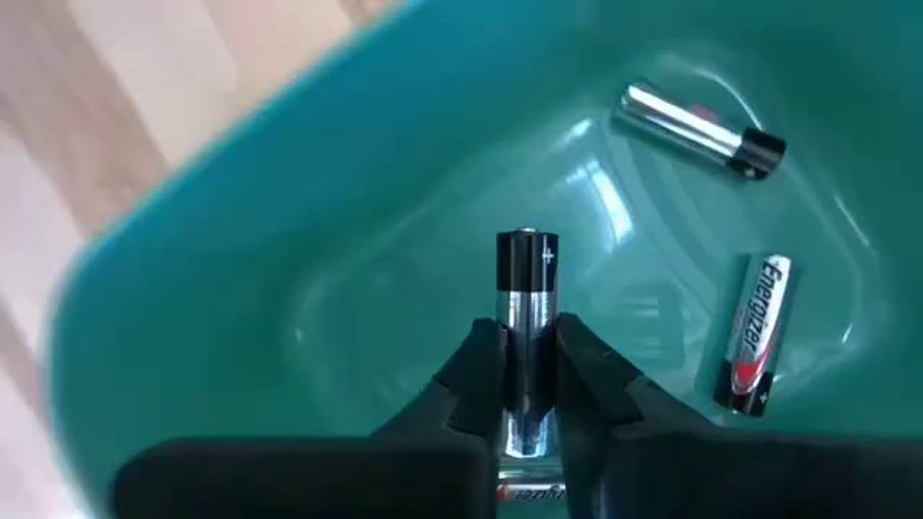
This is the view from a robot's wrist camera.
Turning the picture a quarter turn counterclockwise, is the silvery battery at 752,358 then above or below the silver-and-black battery at 527,247?
Answer: above
In a frame centered on the silver-and-black battery at 527,247 with image x pointing right, is the x coordinate of the silvery battery at 752,358 negative or positive?
Answer: positive
